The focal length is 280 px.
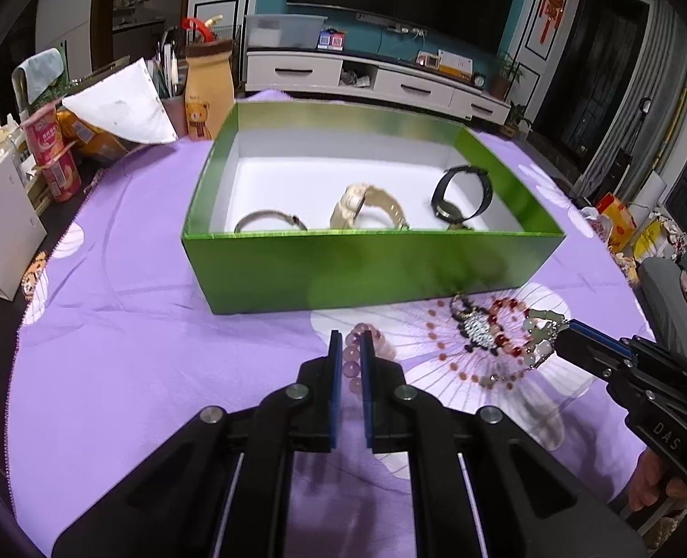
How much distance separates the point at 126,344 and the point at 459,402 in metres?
0.23

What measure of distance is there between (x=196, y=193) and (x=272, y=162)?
17.5 cm

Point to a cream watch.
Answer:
[365,205]

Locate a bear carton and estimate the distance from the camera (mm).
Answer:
(208, 99), 264 mm

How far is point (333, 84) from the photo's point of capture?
1.46 m

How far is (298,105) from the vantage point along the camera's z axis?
245mm

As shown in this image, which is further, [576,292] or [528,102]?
[528,102]

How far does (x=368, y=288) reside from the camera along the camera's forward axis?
17.5cm

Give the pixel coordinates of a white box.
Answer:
(9, 226)

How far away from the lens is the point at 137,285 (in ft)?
0.55

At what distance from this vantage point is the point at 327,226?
235 millimetres

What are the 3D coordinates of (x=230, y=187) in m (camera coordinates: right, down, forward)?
(-0.107, -0.086, 0.236)

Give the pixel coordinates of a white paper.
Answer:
[124,108]

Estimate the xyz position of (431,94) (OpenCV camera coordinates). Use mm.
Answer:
(621, -1303, 1573)

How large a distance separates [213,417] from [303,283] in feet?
0.33

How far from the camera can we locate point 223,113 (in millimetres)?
292

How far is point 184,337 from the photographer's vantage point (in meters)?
0.16

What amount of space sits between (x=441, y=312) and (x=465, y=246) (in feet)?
0.21

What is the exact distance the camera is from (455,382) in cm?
16.9

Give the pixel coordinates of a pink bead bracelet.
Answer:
(352, 366)

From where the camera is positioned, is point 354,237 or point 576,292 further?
point 576,292

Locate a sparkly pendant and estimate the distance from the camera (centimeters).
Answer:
(478, 327), 20.0 centimeters
